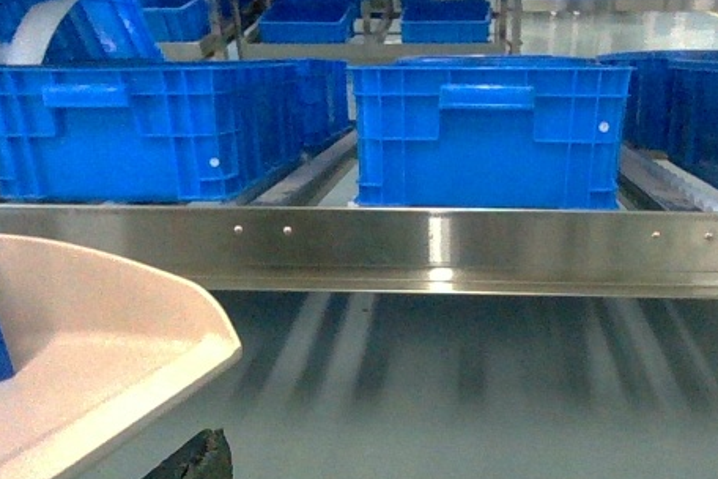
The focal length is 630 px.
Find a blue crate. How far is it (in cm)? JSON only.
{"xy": [485, 131], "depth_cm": 72.6}
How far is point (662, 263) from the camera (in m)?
0.719
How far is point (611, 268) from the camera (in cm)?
72.3
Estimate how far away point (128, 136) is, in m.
0.789
